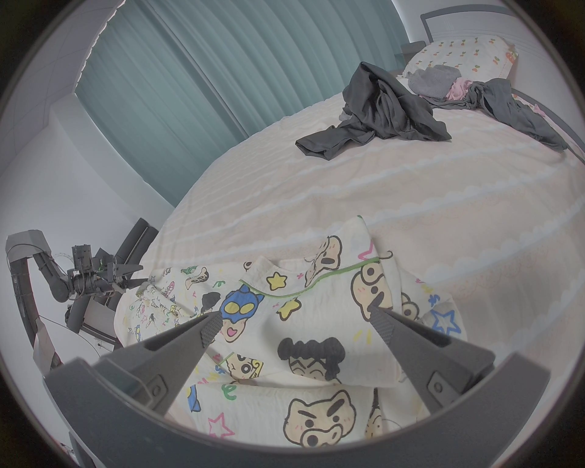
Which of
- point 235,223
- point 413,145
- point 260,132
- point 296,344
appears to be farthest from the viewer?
point 260,132

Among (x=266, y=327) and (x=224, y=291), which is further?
(x=224, y=291)

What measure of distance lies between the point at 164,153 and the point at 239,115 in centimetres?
106.4

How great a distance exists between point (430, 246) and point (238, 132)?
66.63 inches

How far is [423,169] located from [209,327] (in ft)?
0.917

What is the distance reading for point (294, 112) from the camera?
116.9 centimetres

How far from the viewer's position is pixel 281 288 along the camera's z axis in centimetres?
15.8

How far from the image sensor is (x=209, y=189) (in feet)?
2.130

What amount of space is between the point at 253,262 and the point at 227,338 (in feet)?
0.347

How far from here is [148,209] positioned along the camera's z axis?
5.512 feet

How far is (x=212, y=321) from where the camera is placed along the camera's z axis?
0.077 m

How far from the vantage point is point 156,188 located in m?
1.769

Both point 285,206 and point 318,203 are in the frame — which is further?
point 285,206

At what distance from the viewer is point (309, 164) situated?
0.306 metres

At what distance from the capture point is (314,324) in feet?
0.360

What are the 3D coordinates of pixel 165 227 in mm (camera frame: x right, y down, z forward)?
(-692, -42, 715)

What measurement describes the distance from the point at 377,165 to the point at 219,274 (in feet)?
0.970

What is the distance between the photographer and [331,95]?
1034 millimetres

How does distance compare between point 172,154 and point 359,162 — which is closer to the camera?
point 359,162

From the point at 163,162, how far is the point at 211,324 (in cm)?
231.9

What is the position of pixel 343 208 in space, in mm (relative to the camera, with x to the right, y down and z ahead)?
(65, -33, 195)

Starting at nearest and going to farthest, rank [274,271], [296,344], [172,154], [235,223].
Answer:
[296,344] < [274,271] < [235,223] < [172,154]

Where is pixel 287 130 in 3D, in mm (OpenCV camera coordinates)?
(-21, -458, 618)
